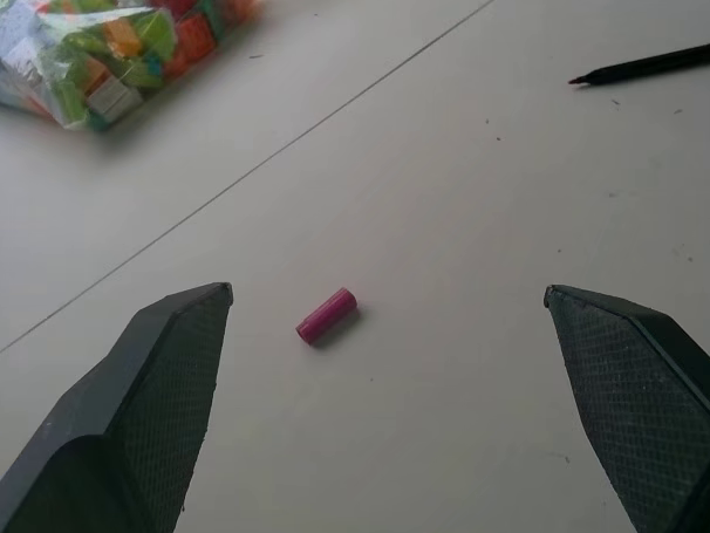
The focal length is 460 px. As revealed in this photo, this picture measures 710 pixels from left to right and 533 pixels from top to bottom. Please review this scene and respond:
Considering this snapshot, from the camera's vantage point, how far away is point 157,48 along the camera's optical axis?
0.412 metres

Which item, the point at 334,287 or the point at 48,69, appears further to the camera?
the point at 48,69

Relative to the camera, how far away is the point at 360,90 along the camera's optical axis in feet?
1.171

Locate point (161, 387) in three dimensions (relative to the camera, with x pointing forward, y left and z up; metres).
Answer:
(0.066, 0.028, -0.018)

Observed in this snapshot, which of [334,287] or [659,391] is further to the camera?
[334,287]

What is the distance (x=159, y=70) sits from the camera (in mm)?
420

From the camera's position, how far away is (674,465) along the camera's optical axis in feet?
0.214

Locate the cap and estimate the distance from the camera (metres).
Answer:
(325, 315), 0.228 metres

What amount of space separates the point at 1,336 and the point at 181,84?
0.845ft

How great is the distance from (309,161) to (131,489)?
10.76 inches

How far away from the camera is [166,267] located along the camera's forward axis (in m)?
0.276

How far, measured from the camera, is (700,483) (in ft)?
0.201

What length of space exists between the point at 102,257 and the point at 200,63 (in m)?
0.230

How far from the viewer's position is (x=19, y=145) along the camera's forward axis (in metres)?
0.394

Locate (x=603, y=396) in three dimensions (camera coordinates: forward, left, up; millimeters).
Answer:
(82, -44, -23)

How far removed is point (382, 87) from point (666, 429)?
0.329 metres

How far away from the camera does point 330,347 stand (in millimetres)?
222

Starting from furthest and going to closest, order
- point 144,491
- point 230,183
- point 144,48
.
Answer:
point 144,48 > point 230,183 > point 144,491
